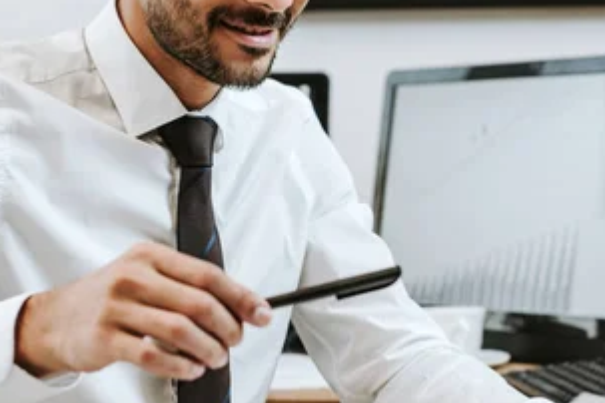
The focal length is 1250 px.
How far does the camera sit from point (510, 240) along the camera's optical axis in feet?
5.65

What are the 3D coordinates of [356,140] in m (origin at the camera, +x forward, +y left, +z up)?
(1.97, -0.09, 0.10)

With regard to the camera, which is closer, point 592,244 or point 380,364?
point 380,364

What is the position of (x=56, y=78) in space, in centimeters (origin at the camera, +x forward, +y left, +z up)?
(118, 23, 12)

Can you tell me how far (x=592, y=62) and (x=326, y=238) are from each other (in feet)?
1.75

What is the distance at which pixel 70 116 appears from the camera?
1.15m

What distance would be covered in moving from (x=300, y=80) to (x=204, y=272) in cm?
111

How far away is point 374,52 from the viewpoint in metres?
1.96

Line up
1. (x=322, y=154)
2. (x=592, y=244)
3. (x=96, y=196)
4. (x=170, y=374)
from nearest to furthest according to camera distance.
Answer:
(x=170, y=374)
(x=96, y=196)
(x=322, y=154)
(x=592, y=244)

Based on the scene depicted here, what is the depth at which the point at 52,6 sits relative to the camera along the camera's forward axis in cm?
201

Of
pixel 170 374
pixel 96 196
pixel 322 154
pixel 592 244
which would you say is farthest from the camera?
pixel 592 244

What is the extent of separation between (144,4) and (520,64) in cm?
70

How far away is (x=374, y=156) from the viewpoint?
196cm

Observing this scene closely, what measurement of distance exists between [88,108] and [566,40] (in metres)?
0.96

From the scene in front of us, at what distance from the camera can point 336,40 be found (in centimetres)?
196

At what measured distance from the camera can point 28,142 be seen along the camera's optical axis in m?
1.14

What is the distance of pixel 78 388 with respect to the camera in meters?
1.11

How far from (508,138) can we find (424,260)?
213 mm

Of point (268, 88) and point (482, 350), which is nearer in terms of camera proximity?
point (268, 88)

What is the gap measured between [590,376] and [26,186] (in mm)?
654

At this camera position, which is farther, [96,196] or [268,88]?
[268,88]

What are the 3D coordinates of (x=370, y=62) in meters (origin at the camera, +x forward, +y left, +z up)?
(1.96, -0.11, 0.22)

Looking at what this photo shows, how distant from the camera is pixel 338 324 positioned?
1310mm
